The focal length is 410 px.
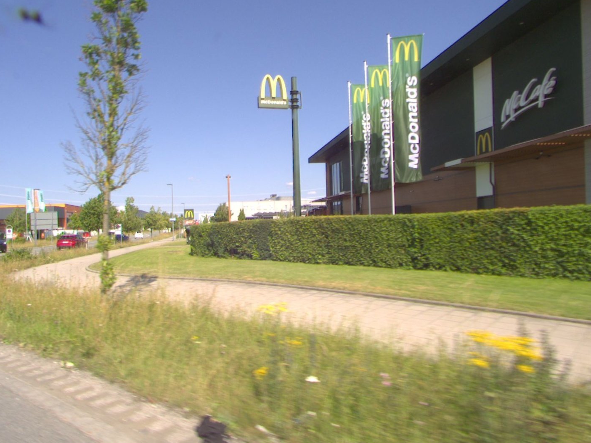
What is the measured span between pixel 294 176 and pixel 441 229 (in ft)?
141

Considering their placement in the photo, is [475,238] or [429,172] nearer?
[475,238]

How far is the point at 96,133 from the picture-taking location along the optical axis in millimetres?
5784

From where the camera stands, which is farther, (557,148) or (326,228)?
(557,148)

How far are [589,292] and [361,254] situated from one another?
5.99m

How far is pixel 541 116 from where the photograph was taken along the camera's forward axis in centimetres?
1752

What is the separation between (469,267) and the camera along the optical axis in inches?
450

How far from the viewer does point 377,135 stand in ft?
78.0

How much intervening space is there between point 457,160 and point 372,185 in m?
4.64

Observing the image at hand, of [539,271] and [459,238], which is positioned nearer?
[539,271]

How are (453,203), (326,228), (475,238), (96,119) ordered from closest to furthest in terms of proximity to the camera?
(96,119), (475,238), (326,228), (453,203)

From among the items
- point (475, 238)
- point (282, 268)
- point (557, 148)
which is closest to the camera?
point (475, 238)

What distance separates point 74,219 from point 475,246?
79047mm

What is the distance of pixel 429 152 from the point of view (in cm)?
2627

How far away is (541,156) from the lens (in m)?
17.6

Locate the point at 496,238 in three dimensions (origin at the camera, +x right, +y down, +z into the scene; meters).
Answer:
(5.02, 0.42, 11.00)

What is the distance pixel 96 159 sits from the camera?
5.97m

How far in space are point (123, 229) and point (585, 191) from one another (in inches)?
1748

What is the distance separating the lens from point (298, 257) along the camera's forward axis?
15.0 m

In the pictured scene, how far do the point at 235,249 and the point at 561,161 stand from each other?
12915 millimetres

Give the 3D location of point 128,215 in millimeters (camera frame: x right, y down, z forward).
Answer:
(-18976, -629, 45236)

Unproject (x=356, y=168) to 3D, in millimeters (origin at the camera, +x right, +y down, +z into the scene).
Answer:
(3770, -3259, 26810)

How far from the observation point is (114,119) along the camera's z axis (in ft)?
20.9
